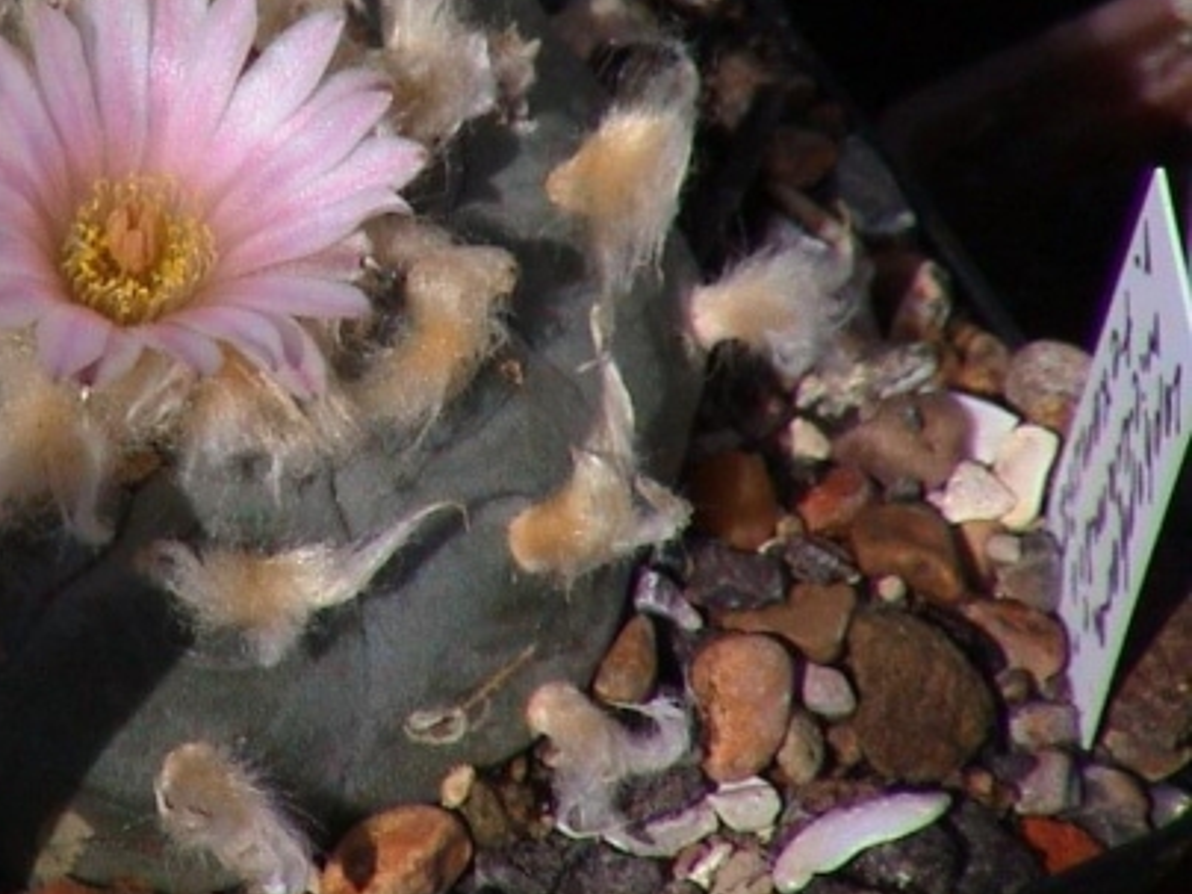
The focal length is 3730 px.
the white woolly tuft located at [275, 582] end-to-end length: 17 millimetres
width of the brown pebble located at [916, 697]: 9 millimetres
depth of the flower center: 220 millimetres
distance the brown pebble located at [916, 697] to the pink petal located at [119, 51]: 74 millimetres
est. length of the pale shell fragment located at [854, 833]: 13 millimetres
